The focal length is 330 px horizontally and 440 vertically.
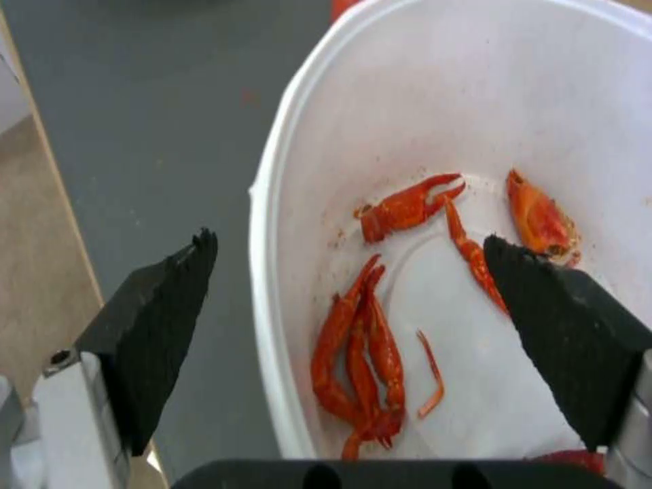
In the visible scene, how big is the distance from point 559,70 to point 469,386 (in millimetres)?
138

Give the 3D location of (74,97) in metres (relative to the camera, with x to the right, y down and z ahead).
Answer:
(-0.185, -0.081, 0.241)

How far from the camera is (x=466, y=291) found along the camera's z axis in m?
0.20

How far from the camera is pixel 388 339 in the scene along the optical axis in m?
0.17

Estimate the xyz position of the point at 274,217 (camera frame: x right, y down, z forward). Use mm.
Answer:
(-15, -6, 99)

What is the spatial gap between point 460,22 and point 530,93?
0.06 meters

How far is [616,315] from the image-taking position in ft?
0.26

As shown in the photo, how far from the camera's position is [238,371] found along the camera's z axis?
175 mm

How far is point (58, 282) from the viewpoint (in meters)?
0.93

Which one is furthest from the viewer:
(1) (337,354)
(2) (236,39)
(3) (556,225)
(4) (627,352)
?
(2) (236,39)

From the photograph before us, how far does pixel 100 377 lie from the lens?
6.8 cm

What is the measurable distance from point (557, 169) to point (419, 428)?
14.5 centimetres

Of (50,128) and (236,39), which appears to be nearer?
(50,128)

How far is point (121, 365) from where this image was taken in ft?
0.23

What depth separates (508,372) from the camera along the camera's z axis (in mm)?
183

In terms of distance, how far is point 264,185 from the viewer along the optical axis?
10.0 centimetres

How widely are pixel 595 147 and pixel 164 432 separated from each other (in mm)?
257

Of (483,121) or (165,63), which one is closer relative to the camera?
(483,121)

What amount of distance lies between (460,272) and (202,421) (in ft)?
0.52

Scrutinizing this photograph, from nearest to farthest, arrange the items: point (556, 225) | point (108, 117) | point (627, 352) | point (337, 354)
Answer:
point (627, 352)
point (337, 354)
point (556, 225)
point (108, 117)

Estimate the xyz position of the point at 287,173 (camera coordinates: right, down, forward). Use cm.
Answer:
(-1.3, -1.8, 11.3)

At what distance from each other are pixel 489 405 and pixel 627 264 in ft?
0.33
